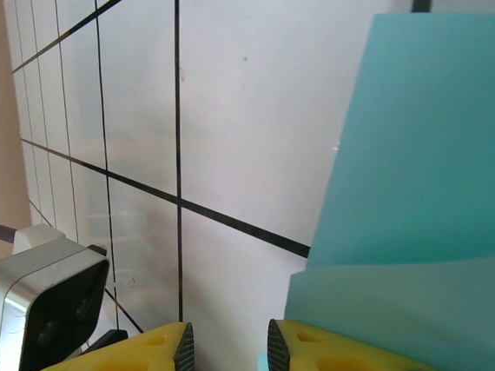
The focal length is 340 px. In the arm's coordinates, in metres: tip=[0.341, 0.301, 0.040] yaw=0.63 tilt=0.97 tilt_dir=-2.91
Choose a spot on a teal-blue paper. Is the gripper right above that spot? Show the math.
Teal-blue paper: pixel (413, 193)
Where the gripper would land: (301, 311)
Offset right in the image ≈ 0.035 m
Offset up in the image ≈ 0.039 m
Image right, in the arm's axes = (cos(yaw), sin(yaw)) = (cos(0.63), sin(0.63)) = (0.808, 0.589)
Image up, in the arm's axes = (-sin(yaw), cos(yaw)) = (-0.589, 0.808)
Move = offset right × image right + offset up × image up = 0.035 × (0.808, 0.589) + 0.039 × (-0.589, 0.808) = (0.005, 0.052) m
Target = tip + move = (0.341, 0.301) + (0.005, 0.052) = (0.346, 0.353) m
Length of the move = √(0.005² + 0.052²) = 0.052 m
Lined up (within 0.02 m)? 0.052 ≥ 0.02, so no
